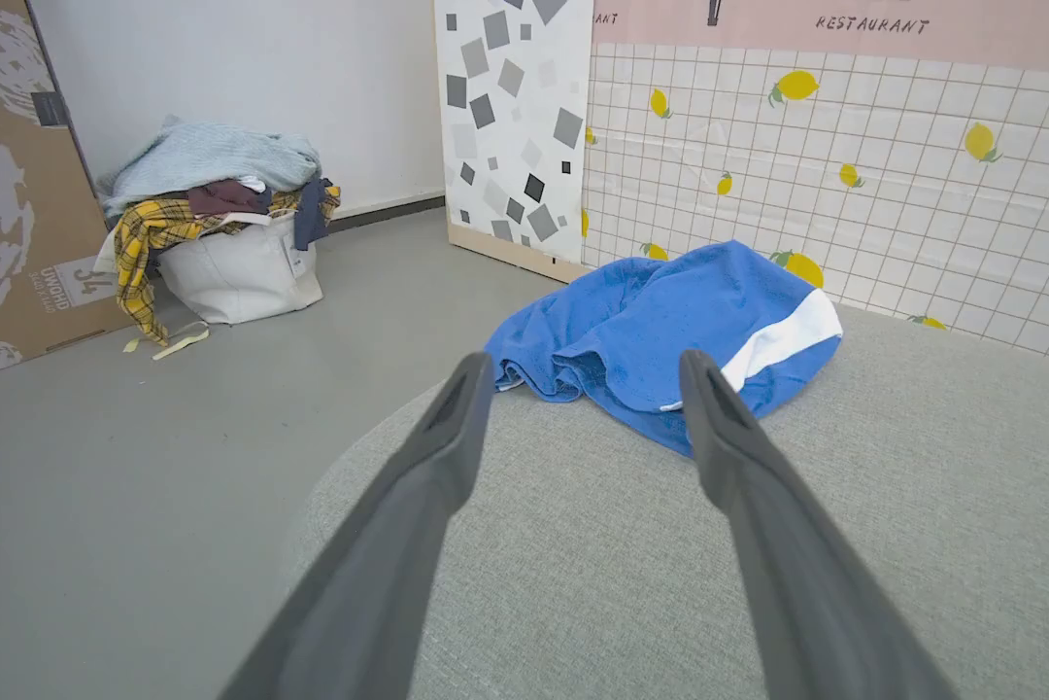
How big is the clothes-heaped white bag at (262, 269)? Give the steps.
Actual span ~ 34.4 cm
Edge pixels: (178, 297), (314, 252)
Apparent span = sqrt((314 - 178)**2 + (297 - 252)**2) = 143 px
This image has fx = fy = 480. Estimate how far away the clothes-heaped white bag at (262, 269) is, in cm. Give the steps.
Depth = focal length * actual span / apparent span = 480 * 34.4 / 143 = 115.5 cm
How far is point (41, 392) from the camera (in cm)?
94.9
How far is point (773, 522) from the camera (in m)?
0.067
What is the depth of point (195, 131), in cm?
105.1
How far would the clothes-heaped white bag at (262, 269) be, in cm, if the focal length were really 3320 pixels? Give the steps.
Depth = focal length * actual span / apparent span = 3320 * 34.4 / 143 = 798.7 cm
